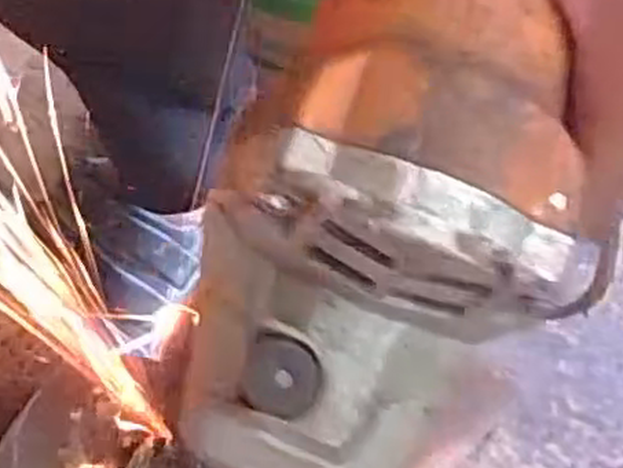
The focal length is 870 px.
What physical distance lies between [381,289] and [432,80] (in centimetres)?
4.4

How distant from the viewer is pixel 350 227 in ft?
0.566

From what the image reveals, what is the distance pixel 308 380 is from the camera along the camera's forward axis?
185 millimetres

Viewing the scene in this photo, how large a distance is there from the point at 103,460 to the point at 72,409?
0.016 meters

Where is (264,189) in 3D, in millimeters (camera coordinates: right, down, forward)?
(-10, -9, 177)

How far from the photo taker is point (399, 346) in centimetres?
19.7

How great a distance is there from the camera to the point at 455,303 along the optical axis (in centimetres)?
18.8

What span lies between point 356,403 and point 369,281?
0.027 m

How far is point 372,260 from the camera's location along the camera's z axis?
0.590 feet

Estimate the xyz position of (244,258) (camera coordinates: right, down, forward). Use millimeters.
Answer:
(-16, 5, 194)

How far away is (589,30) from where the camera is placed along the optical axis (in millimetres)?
196

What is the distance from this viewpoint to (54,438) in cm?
22.2

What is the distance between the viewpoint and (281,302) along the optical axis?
195mm

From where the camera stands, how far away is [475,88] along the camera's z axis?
0.591 ft

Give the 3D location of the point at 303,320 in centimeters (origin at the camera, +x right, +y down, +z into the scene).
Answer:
(-0.3, 1.8, 19.3)
